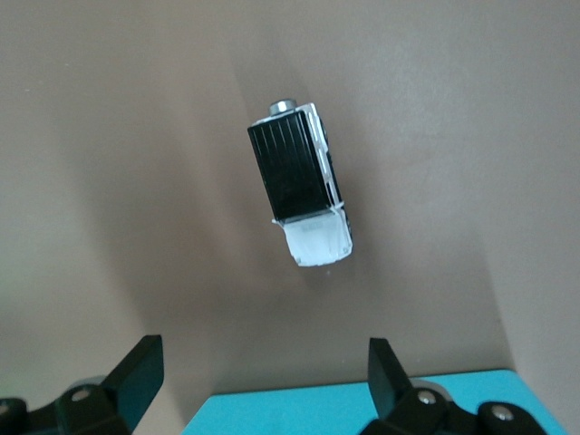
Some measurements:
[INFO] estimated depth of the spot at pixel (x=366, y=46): 0.268 m
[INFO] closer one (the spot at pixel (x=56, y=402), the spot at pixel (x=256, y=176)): The spot at pixel (x=56, y=402)
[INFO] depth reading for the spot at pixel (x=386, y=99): 0.274 m
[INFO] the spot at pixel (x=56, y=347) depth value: 0.403 m
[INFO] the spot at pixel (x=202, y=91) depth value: 0.302 m
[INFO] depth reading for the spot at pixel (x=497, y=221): 0.278 m
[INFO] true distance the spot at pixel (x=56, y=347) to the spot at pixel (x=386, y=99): 0.443 m
